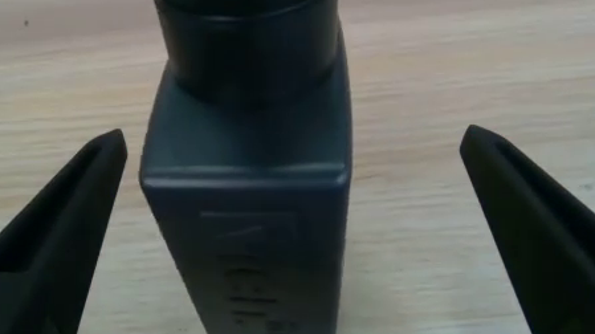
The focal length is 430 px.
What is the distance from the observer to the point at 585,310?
7.8 centimetres

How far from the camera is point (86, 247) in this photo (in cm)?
9.2

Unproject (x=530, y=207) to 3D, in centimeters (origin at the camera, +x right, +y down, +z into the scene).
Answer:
(4.8, 0.8, 9.3)

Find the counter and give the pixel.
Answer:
[505, 41]

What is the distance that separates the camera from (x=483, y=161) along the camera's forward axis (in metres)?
0.114

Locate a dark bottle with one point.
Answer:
(245, 227)

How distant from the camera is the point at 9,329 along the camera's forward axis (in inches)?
2.45

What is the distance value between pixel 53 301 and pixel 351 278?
106 millimetres

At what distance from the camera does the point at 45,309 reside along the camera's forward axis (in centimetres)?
7.3

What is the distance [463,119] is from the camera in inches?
8.66

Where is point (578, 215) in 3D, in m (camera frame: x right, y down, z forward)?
(0.055, 0.010, 0.090)

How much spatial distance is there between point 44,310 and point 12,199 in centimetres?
14.2

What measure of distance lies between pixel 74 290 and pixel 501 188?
0.097m

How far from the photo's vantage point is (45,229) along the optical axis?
0.083 metres

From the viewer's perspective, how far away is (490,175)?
11.0 centimetres
